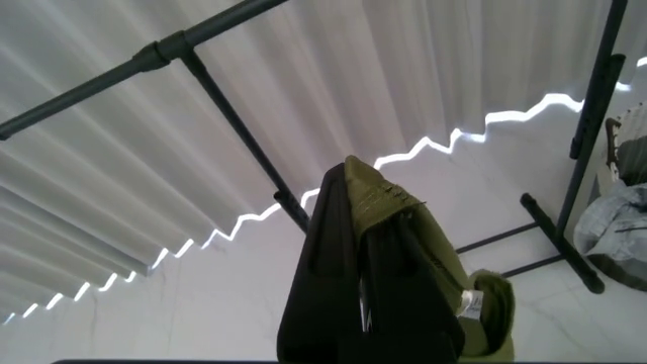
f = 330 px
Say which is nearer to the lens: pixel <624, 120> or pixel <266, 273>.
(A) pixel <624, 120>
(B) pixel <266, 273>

(A)

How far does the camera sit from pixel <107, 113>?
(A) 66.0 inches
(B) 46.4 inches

(B)

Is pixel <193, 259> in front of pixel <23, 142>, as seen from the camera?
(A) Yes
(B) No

(B)

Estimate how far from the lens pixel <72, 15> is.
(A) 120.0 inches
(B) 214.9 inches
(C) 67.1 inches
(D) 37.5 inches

(D)

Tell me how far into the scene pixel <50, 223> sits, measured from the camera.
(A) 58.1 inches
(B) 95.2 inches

(A)

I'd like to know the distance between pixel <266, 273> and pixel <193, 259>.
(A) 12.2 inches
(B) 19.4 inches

(B)

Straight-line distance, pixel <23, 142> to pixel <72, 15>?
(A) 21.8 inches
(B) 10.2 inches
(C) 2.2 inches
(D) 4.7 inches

(A)

